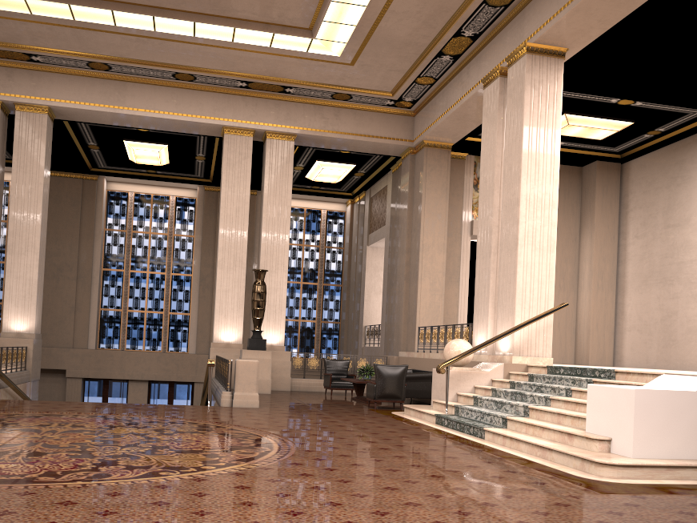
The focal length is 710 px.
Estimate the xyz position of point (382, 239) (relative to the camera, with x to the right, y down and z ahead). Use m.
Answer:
(1.04, -0.64, 21.59)

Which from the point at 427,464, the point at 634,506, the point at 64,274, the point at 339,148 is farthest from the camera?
the point at 64,274

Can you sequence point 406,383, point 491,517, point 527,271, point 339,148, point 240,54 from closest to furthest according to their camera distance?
1. point 491,517
2. point 527,271
3. point 406,383
4. point 240,54
5. point 339,148

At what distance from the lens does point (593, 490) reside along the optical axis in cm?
563

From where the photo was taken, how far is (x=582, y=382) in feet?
31.1

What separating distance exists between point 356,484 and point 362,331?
17.4 metres

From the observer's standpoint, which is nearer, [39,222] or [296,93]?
[39,222]

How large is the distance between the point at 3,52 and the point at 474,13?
33.5 ft

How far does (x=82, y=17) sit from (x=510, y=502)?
42.7 feet

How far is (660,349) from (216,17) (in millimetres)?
12411

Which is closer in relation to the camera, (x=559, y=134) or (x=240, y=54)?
(x=559, y=134)

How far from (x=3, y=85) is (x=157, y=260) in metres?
8.70

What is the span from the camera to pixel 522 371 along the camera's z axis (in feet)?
38.3

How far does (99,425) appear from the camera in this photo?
327 inches

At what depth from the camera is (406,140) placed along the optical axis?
60.4 ft

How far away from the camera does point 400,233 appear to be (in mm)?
18827

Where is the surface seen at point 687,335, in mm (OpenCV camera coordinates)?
(7666, 1671, 15991)

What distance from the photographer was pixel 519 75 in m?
12.5

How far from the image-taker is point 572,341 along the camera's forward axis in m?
19.1

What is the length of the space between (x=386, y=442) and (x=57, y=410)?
4869mm

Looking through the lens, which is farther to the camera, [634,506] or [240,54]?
[240,54]

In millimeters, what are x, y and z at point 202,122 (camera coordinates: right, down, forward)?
(-3520, -3319, 17289)

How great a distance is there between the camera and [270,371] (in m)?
15.6
